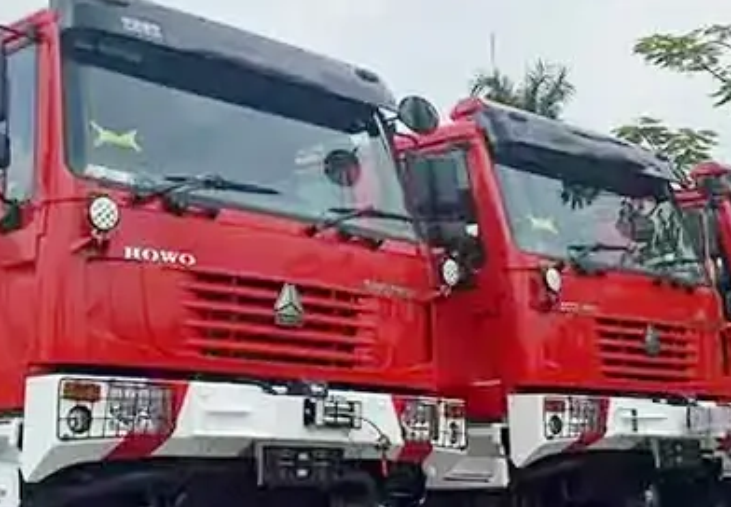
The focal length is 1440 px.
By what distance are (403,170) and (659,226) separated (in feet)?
8.64

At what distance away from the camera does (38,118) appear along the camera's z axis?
616cm

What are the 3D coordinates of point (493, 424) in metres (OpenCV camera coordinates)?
(0.72, 0.97, 8.35)

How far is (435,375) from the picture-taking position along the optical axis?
7228 mm

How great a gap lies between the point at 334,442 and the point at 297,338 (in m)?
0.49

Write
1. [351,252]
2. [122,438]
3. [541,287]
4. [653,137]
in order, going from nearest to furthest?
[122,438], [351,252], [541,287], [653,137]

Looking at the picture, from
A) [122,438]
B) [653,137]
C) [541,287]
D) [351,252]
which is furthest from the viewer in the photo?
[653,137]

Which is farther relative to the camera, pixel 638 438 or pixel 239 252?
pixel 638 438

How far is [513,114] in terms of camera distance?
925 cm

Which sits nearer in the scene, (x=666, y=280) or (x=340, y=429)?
(x=340, y=429)

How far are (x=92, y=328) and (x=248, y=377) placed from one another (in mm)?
758

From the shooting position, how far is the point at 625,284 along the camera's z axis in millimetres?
9124

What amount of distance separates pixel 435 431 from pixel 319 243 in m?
1.11

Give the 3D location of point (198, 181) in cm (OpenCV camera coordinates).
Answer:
(-74, -32, 635)

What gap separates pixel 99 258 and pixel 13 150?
0.73 meters

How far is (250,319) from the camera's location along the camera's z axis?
20.7 feet

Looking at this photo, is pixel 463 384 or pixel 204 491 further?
pixel 463 384

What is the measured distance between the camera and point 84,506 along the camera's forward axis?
6.23 metres

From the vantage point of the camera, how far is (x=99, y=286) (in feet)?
19.2

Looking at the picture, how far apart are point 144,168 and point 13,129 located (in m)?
0.62

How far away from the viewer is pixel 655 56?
15.0 m

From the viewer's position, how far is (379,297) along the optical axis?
22.7ft

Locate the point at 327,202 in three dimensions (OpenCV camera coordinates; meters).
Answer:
(-0.18, -0.25, 6.92)
